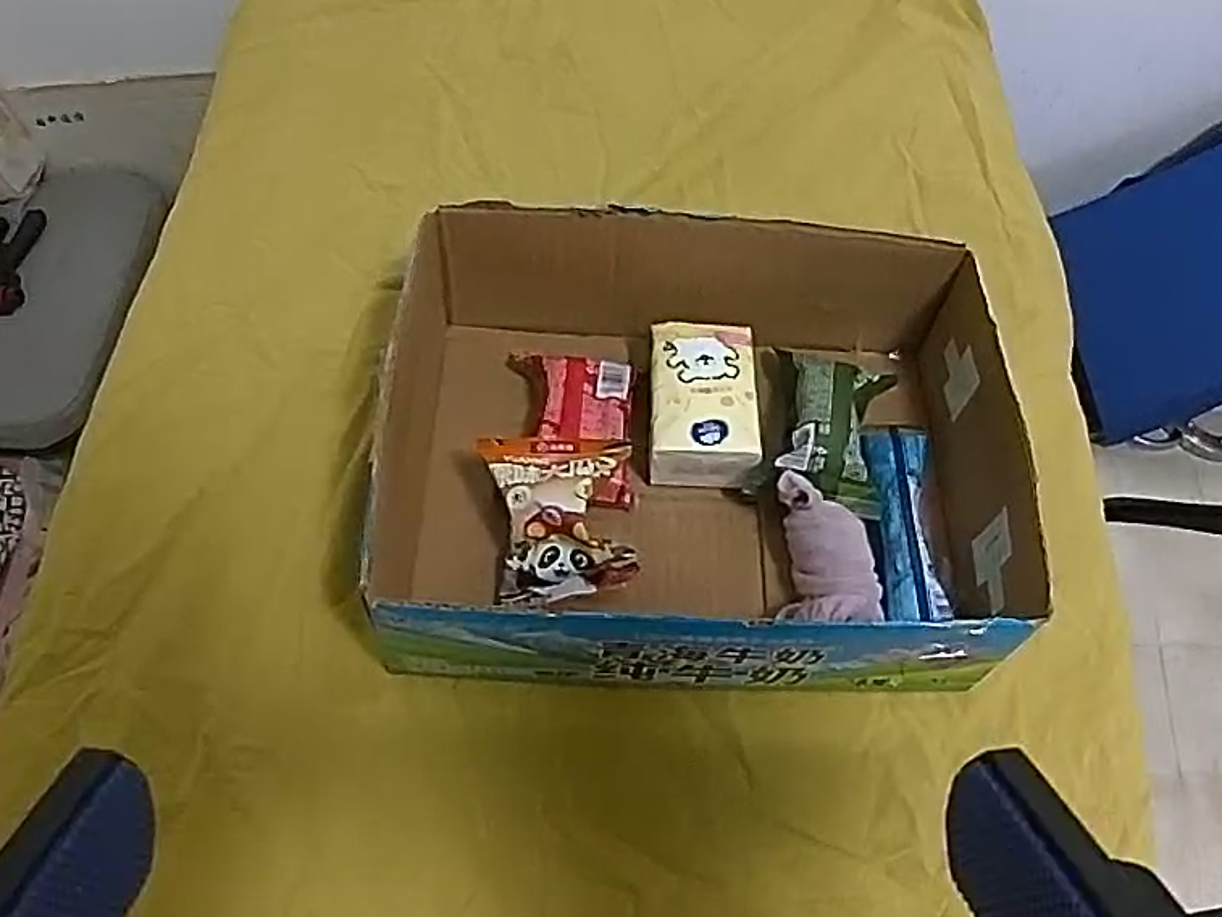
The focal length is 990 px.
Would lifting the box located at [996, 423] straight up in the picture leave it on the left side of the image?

no

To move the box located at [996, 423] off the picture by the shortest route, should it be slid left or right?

right

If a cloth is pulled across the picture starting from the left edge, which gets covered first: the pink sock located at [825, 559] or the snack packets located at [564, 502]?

the snack packets

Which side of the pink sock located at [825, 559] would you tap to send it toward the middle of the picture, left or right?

right

